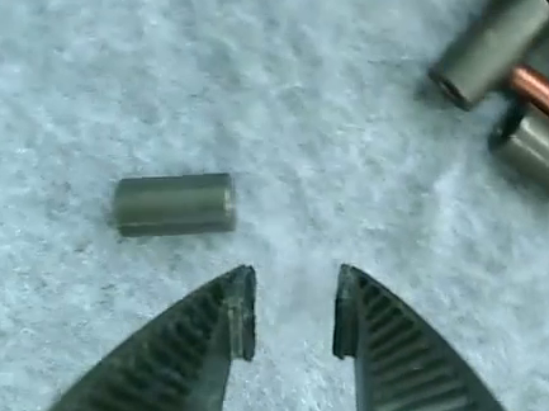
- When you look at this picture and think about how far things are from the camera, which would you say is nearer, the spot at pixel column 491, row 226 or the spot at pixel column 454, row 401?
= spot at pixel column 454, row 401
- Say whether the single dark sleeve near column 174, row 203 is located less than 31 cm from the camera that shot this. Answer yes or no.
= Yes
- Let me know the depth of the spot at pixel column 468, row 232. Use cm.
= 17.6
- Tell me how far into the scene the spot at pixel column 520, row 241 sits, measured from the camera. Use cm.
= 17.6
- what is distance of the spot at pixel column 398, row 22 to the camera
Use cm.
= 16.6
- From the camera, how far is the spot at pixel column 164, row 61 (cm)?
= 17.2
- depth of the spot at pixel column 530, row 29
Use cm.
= 15.2
